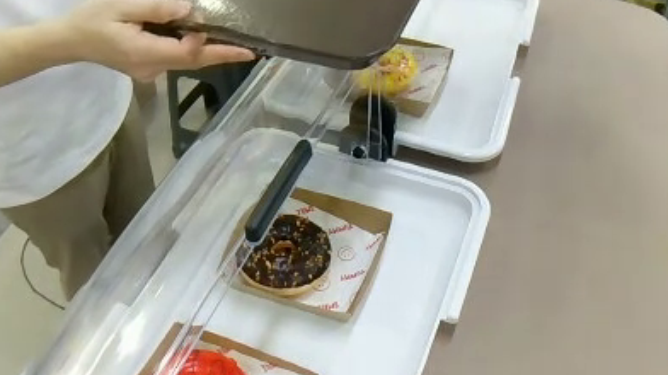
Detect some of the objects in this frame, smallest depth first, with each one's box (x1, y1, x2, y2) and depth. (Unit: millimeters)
1. chocolate donut: [242, 215, 332, 297], 599 mm
2. cardboard food tray: [227, 188, 392, 320], 635 mm
3. cardboard food tray: [389, 38, 453, 118], 763 mm
4. yellow donut: [356, 46, 418, 95], 790 mm

